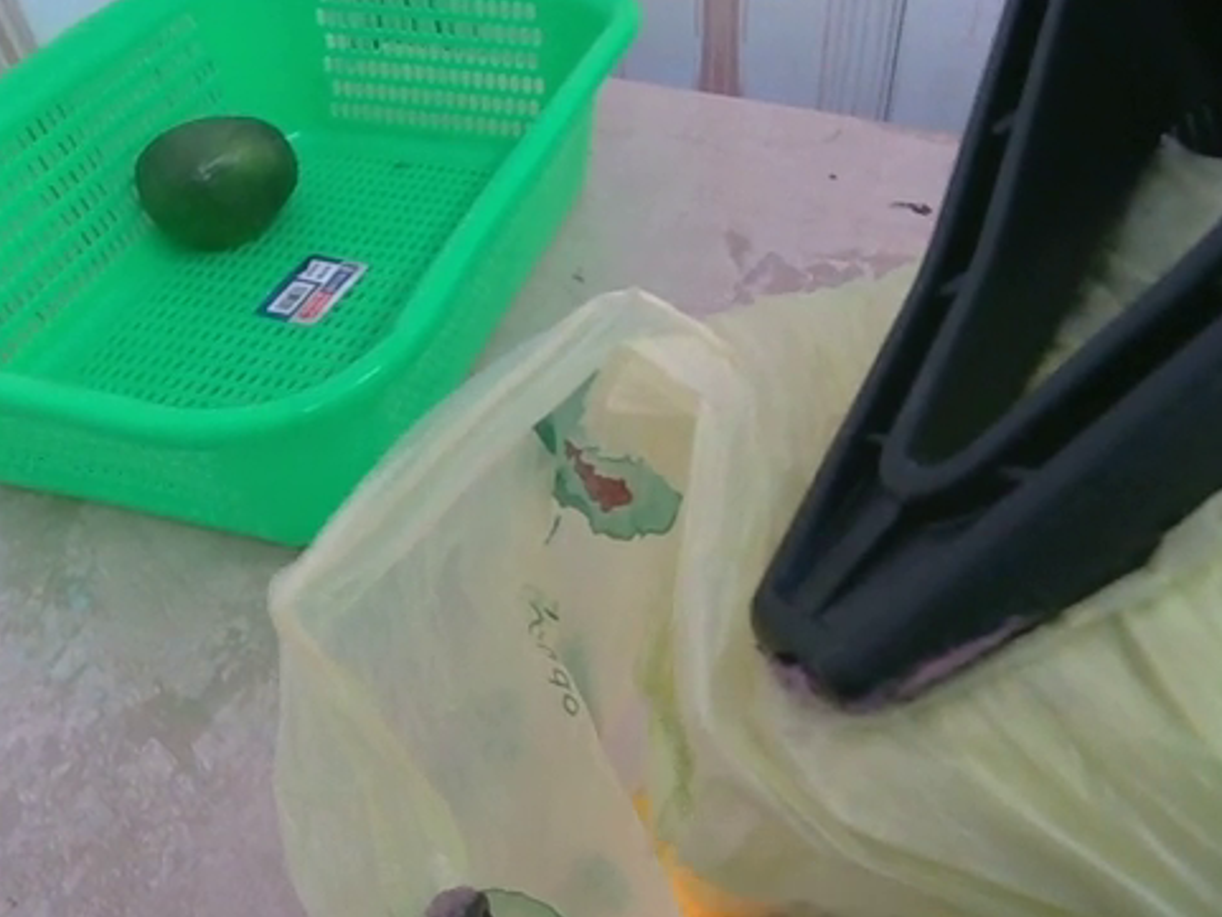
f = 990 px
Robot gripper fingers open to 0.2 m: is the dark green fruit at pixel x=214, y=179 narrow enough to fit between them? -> yep
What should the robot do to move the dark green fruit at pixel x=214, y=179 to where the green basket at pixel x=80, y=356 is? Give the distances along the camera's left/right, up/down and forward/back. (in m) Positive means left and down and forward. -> (0.058, 0.092, -0.016)
